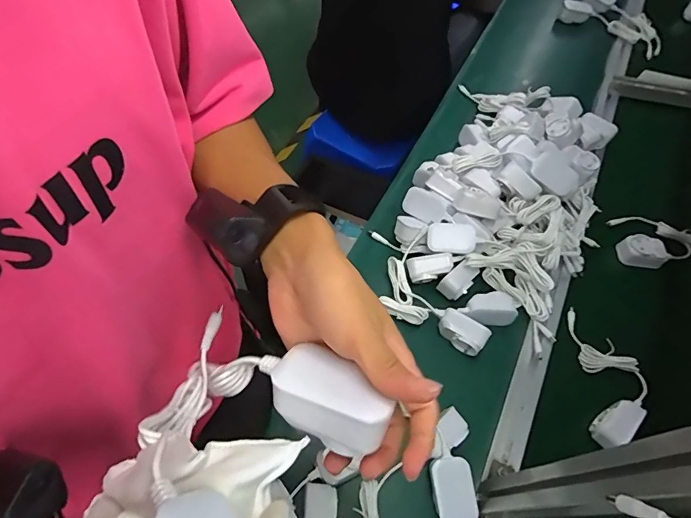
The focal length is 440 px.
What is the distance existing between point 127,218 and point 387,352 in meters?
0.176

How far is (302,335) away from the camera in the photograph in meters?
0.275

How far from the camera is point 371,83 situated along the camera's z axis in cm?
123.5

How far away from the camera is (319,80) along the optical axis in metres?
1.313

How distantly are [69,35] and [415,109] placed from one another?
108.0cm

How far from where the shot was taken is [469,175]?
752 millimetres

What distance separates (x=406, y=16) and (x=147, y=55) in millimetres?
1019

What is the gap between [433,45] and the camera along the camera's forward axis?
1.090 meters

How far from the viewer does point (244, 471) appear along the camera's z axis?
0.722 feet

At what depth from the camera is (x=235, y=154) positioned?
346 millimetres

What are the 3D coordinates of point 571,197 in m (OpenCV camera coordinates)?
(0.388, -0.105, 0.763)

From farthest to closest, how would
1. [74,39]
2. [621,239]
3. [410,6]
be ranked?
1. [410,6]
2. [621,239]
3. [74,39]

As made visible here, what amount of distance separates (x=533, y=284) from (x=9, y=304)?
0.645 metres

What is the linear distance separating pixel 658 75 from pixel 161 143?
1.066 meters

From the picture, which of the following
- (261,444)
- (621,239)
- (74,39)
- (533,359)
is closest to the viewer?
(74,39)

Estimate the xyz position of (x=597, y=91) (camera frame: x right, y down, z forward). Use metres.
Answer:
(0.556, -0.371, 0.986)

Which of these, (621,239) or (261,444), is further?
(621,239)

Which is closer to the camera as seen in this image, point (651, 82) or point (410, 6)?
point (651, 82)

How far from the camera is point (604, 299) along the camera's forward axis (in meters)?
0.730

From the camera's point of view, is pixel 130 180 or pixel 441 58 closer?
pixel 130 180

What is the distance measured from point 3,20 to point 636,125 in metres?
1.100

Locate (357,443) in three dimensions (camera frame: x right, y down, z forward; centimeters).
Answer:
(0.6, 9.9, 23.5)

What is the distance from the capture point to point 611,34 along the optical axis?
108.3 cm
